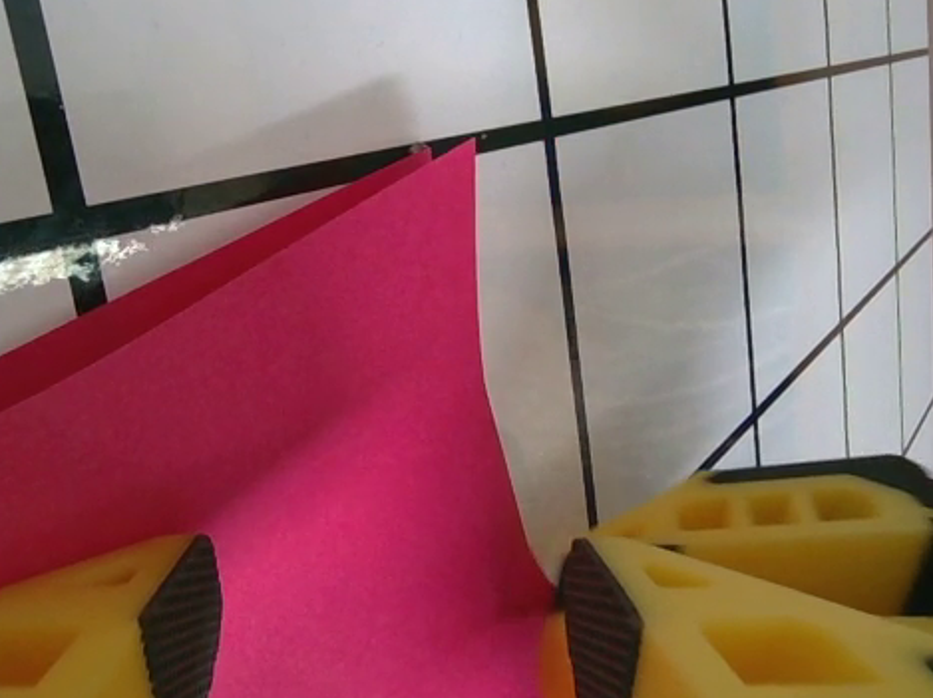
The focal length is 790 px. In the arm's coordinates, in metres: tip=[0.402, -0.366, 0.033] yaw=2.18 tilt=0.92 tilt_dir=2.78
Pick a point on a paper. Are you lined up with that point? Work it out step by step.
Paper: at (323, 460)
Where the gripper would land if lowered straight down: (282, 535)
Error right in the picture ≈ 0.007 m
Error up in the picture ≈ 0.008 m
Picture right, in the arm's axes = (cos(yaw), sin(yaw)) = (cos(2.18), sin(2.18)) = (-0.572, 0.820)
Picture up, in the arm's axes = (-sin(yaw), cos(yaw)) = (-0.820, -0.572)
Move = error right * picture right + error up * picture up = 0.007 * (-0.572, 0.820) + 0.008 * (-0.820, -0.572) = (-0.011, 0.001) m
Target = tip + move = (0.402, -0.366) + (-0.011, 0.001) = (0.391, -0.365) m
Length of the move = sqrt((-0.011)^2 + 0.001^2) = 0.011 m
Lined up (within 0.02 m)? 0.011 < 0.02, so yes
